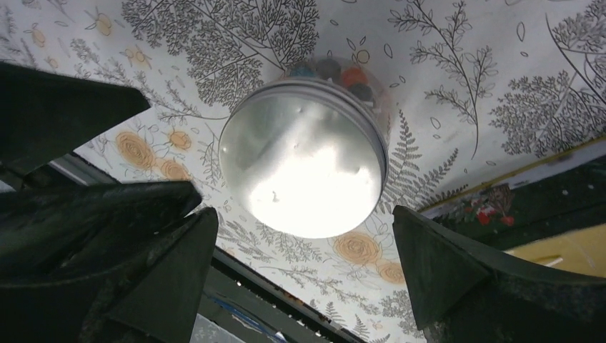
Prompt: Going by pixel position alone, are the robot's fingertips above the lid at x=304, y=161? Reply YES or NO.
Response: NO.

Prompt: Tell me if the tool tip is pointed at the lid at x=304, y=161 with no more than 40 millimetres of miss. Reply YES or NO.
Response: YES

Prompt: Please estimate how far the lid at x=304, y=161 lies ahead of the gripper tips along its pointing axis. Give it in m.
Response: Along where the gripper points, the separation between its tips and the lid at x=304, y=161 is 0.013 metres.

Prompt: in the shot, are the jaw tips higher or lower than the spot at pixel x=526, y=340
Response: In the shot, the jaw tips appear higher than the spot at pixel x=526, y=340.

